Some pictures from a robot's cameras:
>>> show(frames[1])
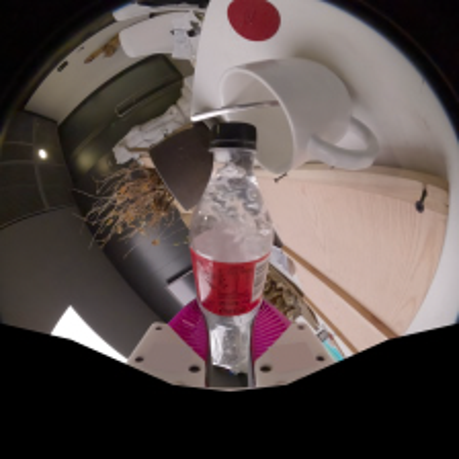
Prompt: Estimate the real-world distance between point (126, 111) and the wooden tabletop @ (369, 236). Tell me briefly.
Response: Roughly 3.4 metres.

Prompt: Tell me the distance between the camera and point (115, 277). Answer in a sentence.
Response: I'd estimate 2.3 metres.

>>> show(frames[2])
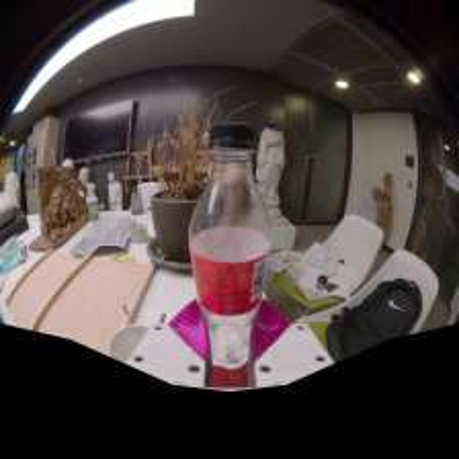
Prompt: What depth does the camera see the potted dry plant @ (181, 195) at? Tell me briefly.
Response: Maybe 0.5 metres.

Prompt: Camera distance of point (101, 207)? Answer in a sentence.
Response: It's 2.3 metres away.

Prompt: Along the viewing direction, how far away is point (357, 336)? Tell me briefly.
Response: About 0.4 metres.

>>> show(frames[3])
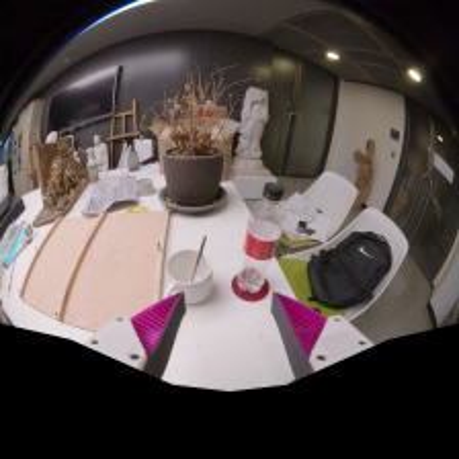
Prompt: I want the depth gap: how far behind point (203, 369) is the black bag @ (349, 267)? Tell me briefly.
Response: Roughly 0.4 metres.

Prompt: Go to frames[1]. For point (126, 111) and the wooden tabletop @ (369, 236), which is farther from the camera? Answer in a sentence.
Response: Point (126, 111) is farther.

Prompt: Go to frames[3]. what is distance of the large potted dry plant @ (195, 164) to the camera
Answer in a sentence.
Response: It's about 0.5 metres away.

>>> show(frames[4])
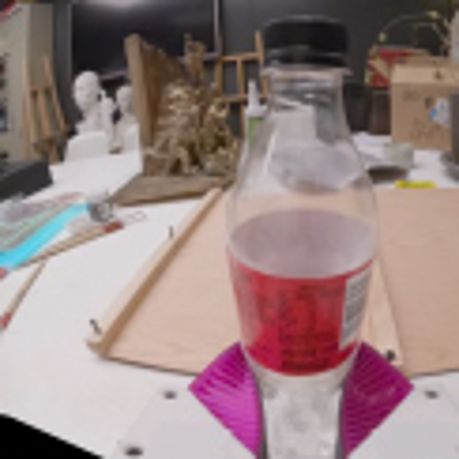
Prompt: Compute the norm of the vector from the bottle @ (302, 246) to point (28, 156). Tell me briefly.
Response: Straight line: 3.0 metres.

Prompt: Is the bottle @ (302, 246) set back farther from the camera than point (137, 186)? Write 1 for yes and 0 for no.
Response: 0

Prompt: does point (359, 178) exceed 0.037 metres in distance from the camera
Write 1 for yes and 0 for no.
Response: 1

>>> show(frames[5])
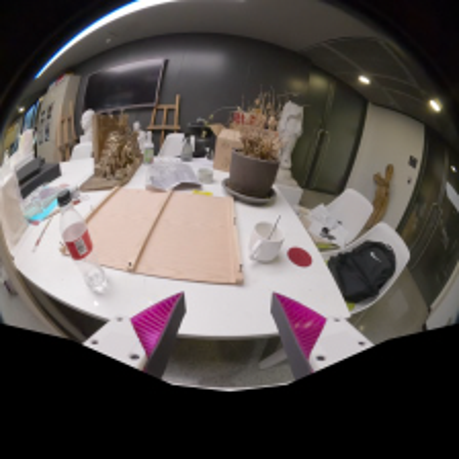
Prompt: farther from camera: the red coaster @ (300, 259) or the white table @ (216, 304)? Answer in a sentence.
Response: I think the red coaster.

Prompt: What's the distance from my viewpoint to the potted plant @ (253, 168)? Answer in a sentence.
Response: It's about 0.7 metres away.

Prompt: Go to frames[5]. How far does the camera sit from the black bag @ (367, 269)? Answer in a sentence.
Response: It's 0.7 metres away.

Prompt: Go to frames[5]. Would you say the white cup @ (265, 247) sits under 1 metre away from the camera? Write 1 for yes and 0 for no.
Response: 1

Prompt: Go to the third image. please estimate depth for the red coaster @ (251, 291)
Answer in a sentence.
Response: The camera is 0.4 metres from the red coaster @ (251, 291).

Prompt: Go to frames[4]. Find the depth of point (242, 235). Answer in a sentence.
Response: The camera is 0.1 metres from point (242, 235).

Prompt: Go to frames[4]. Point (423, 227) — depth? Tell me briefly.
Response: Approximately 0.4 metres.

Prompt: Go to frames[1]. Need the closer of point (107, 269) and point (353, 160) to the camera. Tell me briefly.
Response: Point (353, 160), it seems.

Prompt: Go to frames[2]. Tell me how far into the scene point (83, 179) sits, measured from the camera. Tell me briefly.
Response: Close to 1.9 metres.

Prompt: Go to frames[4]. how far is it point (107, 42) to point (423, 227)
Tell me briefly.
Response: About 2.9 metres apart.

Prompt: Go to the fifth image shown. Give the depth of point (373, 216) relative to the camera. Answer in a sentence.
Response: It's 2.6 metres away.

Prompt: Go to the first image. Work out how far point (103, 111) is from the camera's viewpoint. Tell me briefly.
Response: Around 2.0 metres.

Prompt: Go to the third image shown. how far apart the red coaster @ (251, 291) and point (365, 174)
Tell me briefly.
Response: Roughly 3.2 metres.

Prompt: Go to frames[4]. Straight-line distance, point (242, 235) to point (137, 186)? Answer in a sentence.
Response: It's about 0.7 metres.

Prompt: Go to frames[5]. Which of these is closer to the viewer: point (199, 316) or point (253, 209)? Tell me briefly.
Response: Closer: point (199, 316)

